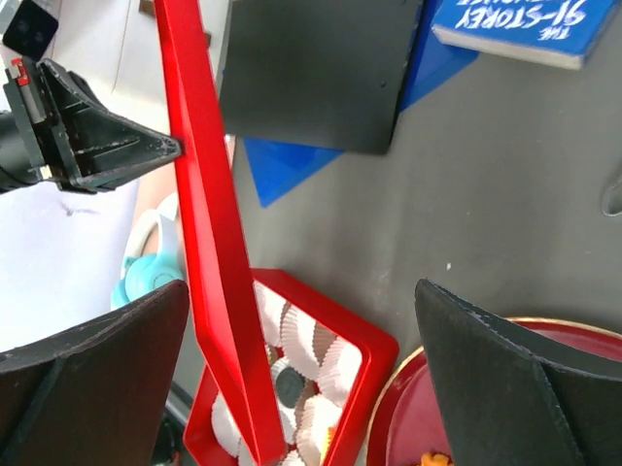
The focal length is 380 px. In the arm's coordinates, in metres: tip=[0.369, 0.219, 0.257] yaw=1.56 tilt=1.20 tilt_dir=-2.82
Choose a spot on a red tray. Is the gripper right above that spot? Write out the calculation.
Red tray: at (406, 429)
Spot straight below the gripper: (483, 303)
Gap right in the image ≈ -0.080 m
Gap up in the image ≈ -0.117 m
Image right, in the arm's axes = (cos(yaw), sin(yaw)) = (cos(1.56), sin(1.56)) = (0.011, 1.000)
Image up, in the arm's axes = (-sin(yaw), cos(yaw)) = (-1.000, 0.011)
Move = gap right * image right + gap up * image up = -0.080 * (0.011, 1.000) + (-0.117) * (-1.000, 0.011) = (0.116, -0.081) m
Target = tip + move = (0.369, 0.219) + (0.116, -0.081) = (0.485, 0.138) m
Length of the move = sqrt(0.116^2 + (-0.081)^2) = 0.141 m
Lined up (within 0.02 m)? 0.141 >= 0.02, so no
